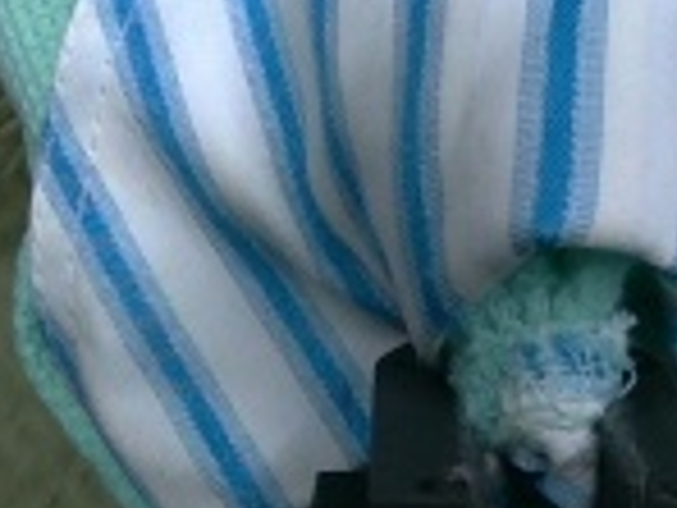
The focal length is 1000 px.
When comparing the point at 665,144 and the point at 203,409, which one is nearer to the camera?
the point at 665,144

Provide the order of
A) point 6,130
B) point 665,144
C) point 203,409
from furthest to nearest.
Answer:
1. point 6,130
2. point 203,409
3. point 665,144

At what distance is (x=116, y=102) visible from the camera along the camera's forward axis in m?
0.10

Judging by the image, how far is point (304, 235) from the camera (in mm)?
98

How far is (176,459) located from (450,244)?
0.04 m

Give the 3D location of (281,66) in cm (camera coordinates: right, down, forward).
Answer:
(-0.5, -1.8, 9.8)

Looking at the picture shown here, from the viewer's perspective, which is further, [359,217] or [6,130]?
[6,130]

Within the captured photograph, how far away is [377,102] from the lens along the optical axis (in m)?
0.09

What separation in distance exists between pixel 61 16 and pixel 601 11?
6.3 cm

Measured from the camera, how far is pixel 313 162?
9.7cm

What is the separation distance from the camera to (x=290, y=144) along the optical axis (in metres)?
0.10

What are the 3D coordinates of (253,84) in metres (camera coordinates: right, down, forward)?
(-0.008, -0.016, 0.098)

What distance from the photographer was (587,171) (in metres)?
0.08

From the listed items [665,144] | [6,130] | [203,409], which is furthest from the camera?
[6,130]

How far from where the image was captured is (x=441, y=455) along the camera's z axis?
0.269ft

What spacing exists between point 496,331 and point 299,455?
1.00 inches

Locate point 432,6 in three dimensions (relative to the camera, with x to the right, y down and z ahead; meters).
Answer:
(0.008, -0.020, 0.083)

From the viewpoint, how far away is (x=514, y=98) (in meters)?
0.08

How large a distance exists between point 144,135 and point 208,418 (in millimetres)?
29

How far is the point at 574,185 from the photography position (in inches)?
3.12

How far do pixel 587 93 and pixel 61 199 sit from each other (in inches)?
2.07
